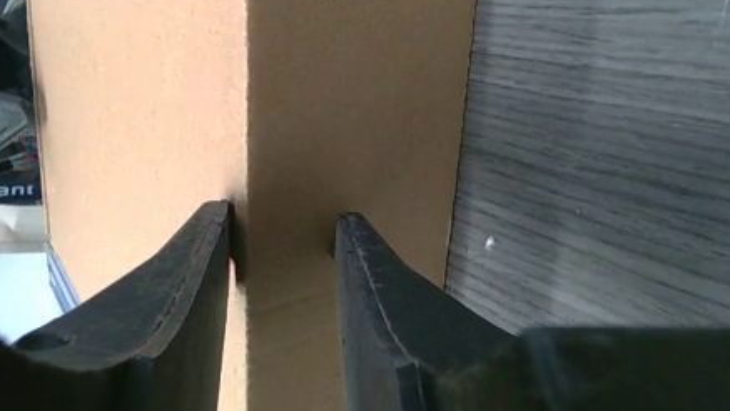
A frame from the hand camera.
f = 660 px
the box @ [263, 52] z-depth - 13 centimeters.
